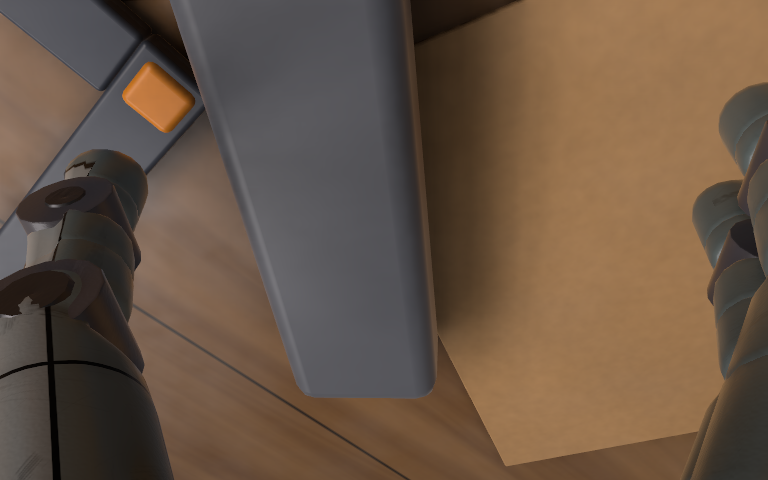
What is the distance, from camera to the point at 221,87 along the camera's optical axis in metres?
0.132

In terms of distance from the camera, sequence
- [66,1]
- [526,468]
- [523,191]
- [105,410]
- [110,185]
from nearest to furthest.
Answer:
[105,410] → [110,185] → [66,1] → [523,191] → [526,468]

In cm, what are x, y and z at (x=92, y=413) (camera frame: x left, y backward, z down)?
(3.5, -6.4, 2.1)

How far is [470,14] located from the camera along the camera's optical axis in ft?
0.505

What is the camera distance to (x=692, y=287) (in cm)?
20.4

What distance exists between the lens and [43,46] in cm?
15.6

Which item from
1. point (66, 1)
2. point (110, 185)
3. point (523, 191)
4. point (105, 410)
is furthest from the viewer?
point (523, 191)

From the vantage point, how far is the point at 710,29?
0.493 ft

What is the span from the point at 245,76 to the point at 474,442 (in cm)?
21.9

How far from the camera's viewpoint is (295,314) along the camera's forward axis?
17.7 cm

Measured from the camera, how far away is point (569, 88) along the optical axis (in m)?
0.162

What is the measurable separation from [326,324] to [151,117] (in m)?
0.086

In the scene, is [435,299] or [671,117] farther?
[435,299]

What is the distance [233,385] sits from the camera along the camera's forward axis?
0.257m

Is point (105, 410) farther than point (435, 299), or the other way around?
point (435, 299)

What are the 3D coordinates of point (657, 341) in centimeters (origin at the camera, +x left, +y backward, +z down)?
(-11.4, -22.2, 4.2)

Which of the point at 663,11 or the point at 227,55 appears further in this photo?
the point at 663,11

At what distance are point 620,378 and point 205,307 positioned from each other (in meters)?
0.184

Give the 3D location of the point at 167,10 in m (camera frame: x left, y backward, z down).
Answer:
(0.064, -0.158, -0.068)

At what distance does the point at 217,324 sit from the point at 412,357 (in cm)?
9.6

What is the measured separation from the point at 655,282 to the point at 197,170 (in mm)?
175

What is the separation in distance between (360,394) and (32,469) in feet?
0.492

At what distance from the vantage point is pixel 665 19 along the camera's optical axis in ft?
0.490
